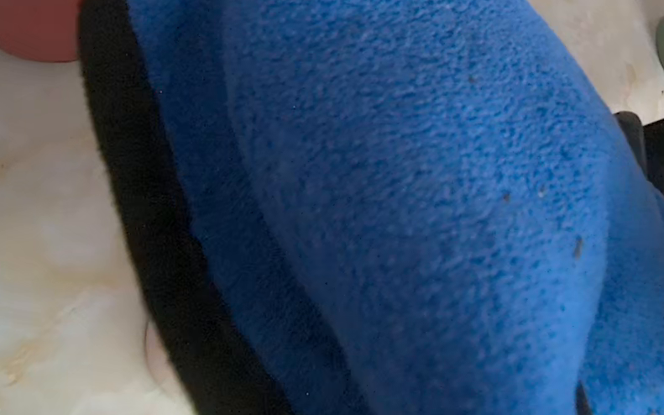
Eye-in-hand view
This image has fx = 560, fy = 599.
Q: The point at [487, 343] is how far from the camera?
a: 7 millimetres
b: 32 millimetres
c: 16 millimetres
d: 68 millimetres
A: d: 68 millimetres
Q: I want to know how far the point at [116, 73] is from the camera.
a: 109 millimetres
b: 247 millimetres
c: 164 millimetres
d: 373 millimetres
A: a: 109 millimetres
Q: The point at [40, 216] from the point at [591, 51], distance?
a: 196 millimetres
b: 386 millimetres
A: b: 386 millimetres
Q: Between the point at [347, 202] and the point at [33, 307], what's the distance?
a: 127 millimetres
b: 65 millimetres
c: 247 millimetres
A: c: 247 millimetres
Q: Verify: the point at [72, 247] has smaller depth from the camera than the point at [347, 202].
a: No
b: Yes
A: a: No
Q: I'm checking: the point at [591, 51] further than 300 millimetres from the camera?
a: Yes
b: No
A: a: Yes
